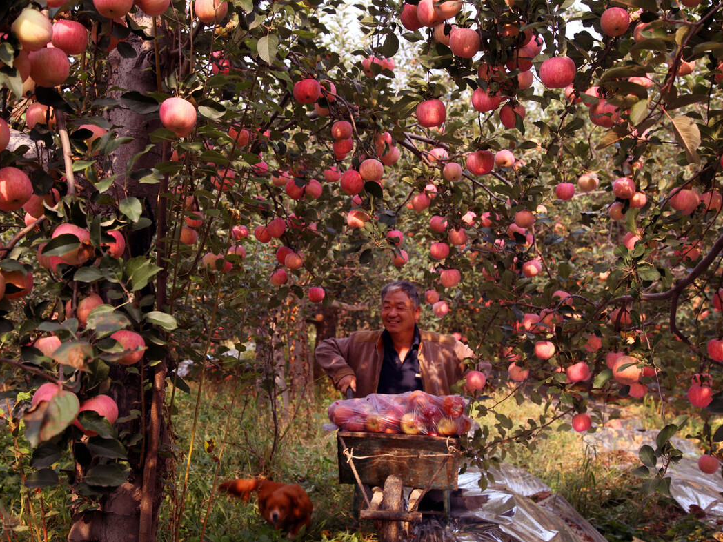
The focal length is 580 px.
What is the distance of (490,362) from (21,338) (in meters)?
2.61

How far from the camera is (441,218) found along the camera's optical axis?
258 cm

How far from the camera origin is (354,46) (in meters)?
5.95

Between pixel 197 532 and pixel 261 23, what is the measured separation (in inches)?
91.6

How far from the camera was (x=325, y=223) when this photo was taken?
8.68ft

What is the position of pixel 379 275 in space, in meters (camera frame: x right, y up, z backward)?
(0.20, -0.05, -6.53)

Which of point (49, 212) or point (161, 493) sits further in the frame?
point (161, 493)

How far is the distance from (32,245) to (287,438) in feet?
12.9

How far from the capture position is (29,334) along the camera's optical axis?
45.0 inches

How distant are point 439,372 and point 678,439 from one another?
356 cm

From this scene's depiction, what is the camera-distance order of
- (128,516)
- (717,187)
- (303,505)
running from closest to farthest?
(128,516) → (717,187) → (303,505)

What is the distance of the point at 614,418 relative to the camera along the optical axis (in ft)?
21.9

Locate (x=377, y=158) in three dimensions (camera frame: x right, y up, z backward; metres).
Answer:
(0.06, 0.41, -2.13)

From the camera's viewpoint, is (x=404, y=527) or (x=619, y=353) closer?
(x=619, y=353)

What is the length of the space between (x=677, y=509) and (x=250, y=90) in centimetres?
403

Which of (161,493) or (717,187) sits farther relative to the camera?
(717,187)

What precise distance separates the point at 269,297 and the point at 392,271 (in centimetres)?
236

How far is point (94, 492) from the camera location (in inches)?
40.3

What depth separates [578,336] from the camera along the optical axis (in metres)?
2.09

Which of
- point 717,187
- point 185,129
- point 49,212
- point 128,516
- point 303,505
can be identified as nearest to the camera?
point 49,212

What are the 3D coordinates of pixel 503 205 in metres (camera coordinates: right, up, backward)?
(0.61, 0.28, -2.49)

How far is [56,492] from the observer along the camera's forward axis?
9.53 ft

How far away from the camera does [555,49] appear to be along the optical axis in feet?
4.73
